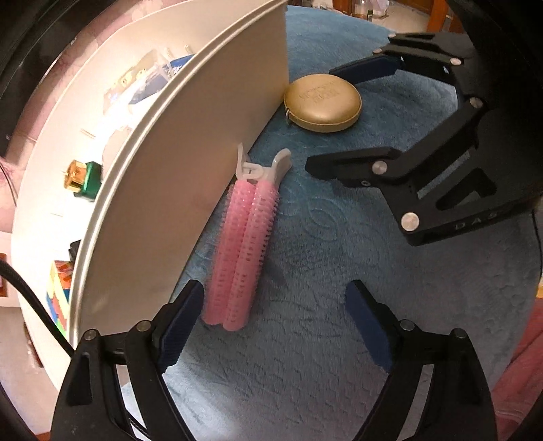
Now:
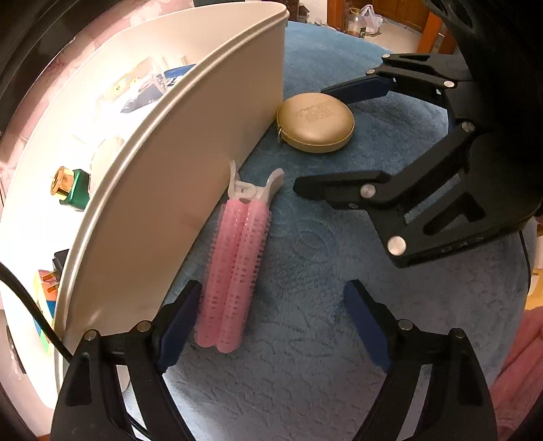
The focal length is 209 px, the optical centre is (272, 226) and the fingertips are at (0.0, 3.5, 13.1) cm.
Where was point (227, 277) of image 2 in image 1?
[234, 255]
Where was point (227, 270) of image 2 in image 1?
[234, 249]
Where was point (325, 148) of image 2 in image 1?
[333, 128]
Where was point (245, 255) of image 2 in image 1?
[252, 234]
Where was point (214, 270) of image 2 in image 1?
[221, 249]
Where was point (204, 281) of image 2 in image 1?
[214, 259]
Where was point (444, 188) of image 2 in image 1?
[455, 165]
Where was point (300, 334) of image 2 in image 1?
[310, 314]
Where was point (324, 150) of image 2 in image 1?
[332, 129]
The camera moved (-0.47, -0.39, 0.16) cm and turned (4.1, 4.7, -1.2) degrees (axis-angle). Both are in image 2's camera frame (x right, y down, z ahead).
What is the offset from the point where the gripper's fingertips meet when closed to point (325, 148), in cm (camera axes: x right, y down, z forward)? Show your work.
Same point in image 1: (333, 128)
Lens distortion: too large to triangulate
Depth ≈ 13.5 cm
Right of the camera ≈ 3.7 cm
Down from the camera ≈ -5.4 cm
Offset = (right, down, depth) − fingertips = (3.7, -5.4, 13.5) − (0.0, 3.5, 13.1) = (3.7, -8.9, 0.4) cm
If I closed now, would that point be between the fingertips? no
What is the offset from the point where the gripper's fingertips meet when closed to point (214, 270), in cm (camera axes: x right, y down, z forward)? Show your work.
Same point in image 1: (221, 249)
Lens distortion: too large to triangulate
Depth ≈ 11.1 cm
Right of the camera = (x − centre x) × depth ÷ focal length = (214 − 272) × 11.1 ÷ 209 = -3.1 cm
Down from the camera = (y − centre y) × depth ÷ focal length = (270 − 226) × 11.1 ÷ 209 = 2.3 cm
Offset = (right, down, depth) − fingertips = (-3.1, 2.3, 11.1) − (0.0, 3.5, 13.1) = (-3.1, -1.2, -2.0) cm
If I closed now, would that point be between the fingertips? maybe
